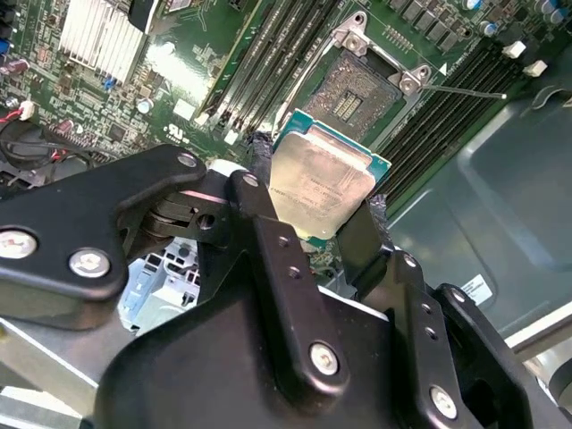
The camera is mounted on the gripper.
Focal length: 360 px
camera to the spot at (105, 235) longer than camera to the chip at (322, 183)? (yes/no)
no
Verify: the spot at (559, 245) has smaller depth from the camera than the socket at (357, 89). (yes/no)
yes
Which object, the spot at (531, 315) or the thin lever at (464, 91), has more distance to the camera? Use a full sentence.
Between the thin lever at (464, 91) and the spot at (531, 315), the one that lies farther from the camera is the thin lever at (464, 91).
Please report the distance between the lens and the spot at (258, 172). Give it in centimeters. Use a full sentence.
From the lens, the spot at (258, 172) is about 12.5 centimeters away.
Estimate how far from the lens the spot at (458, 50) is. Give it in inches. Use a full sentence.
In this image, the depth of the spot at (458, 50) is roughly 8.9 inches.
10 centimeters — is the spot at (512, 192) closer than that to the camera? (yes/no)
no
